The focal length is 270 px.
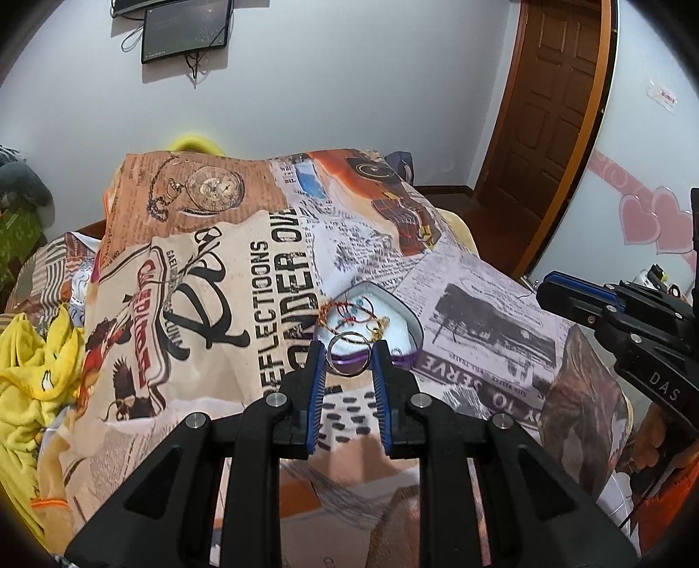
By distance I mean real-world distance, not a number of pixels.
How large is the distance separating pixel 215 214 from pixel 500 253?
1.69 meters

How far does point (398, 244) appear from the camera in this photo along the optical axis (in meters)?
0.42

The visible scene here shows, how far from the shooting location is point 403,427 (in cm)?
7.1

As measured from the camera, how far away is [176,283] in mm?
265

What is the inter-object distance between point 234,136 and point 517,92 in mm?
1948

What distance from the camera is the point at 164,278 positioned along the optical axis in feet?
1.05

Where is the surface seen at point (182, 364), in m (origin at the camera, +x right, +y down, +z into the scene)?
(-0.150, 0.074, 0.198)

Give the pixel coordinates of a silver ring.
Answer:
[349, 349]

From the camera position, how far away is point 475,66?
1287mm

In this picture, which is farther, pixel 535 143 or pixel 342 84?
pixel 535 143

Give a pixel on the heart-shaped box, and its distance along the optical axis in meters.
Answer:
[412,324], 0.253 meters

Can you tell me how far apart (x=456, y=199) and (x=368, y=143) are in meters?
0.96

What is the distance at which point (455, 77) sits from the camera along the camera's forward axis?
4.323 ft

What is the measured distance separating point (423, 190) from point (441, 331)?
1903 mm

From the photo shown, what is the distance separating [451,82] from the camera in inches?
52.95

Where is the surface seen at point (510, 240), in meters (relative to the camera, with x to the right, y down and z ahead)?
(1.165, -0.302, 1.700)

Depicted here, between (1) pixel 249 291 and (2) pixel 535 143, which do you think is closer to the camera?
(1) pixel 249 291

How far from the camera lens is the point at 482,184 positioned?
195.1cm

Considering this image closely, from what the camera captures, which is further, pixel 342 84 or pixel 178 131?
pixel 342 84
